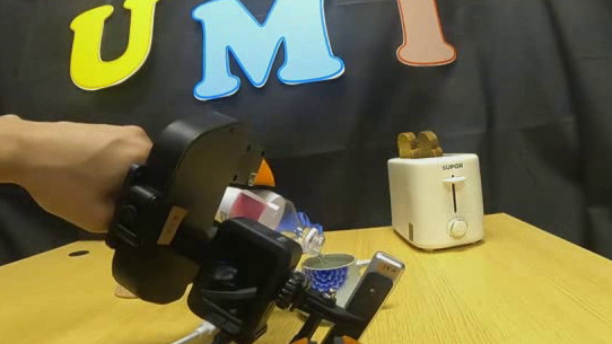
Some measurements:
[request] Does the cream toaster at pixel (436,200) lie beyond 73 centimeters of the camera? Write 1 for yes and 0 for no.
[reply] 0
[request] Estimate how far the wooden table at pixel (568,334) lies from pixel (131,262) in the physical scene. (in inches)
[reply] The actual distance between pixel (131,262) and the wooden table at pixel (568,334) is close to 13.3 inches.
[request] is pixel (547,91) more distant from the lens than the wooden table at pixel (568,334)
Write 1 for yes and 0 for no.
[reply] 1
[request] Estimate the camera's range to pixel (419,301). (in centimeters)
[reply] The camera sees pixel (419,301) at a depth of 36.1 centimeters.
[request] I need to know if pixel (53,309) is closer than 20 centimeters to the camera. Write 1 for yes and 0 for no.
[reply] 0
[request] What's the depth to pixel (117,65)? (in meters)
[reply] Pixel (117,65) lies at roughly 0.801 meters from the camera.
